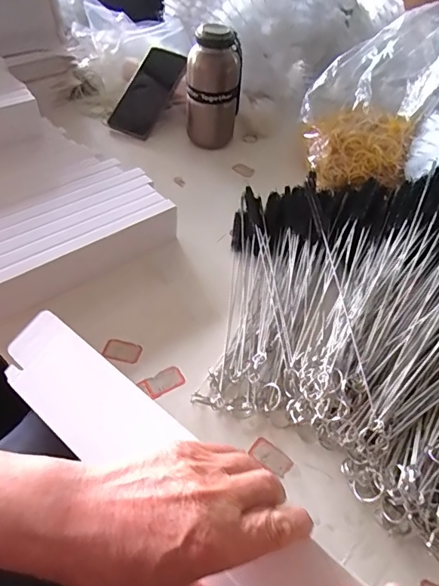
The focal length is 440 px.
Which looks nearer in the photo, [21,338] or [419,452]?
[419,452]

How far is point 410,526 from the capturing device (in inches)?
13.65

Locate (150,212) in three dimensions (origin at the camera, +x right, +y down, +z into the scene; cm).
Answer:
(-8.1, -9.4, 51.3)

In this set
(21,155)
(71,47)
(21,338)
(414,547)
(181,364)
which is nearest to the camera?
(414,547)

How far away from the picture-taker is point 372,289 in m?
0.436

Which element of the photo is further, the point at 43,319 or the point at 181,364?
the point at 181,364

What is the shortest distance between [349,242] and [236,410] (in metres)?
0.227

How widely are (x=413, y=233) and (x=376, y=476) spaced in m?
0.251

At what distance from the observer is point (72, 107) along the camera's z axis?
0.764 metres

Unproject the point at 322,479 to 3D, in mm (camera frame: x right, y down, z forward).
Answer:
(87, 158, 372)

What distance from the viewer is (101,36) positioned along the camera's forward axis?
0.785 m

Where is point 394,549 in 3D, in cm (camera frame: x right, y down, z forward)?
(13.5, 19.8, 33.9)

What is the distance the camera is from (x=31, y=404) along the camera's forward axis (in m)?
0.364

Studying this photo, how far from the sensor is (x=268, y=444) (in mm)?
389

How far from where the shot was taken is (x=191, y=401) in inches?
16.05

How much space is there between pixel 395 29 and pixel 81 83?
0.496 metres

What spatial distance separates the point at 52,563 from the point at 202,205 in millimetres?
465

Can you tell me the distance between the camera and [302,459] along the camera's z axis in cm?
38.3

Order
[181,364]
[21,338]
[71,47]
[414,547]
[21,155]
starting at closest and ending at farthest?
[414,547] < [21,338] < [181,364] < [21,155] < [71,47]

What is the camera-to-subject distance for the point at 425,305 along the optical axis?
0.415m

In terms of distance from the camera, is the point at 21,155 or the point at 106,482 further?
the point at 21,155

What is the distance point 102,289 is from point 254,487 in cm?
32.9

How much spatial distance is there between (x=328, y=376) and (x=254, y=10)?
22.68 inches
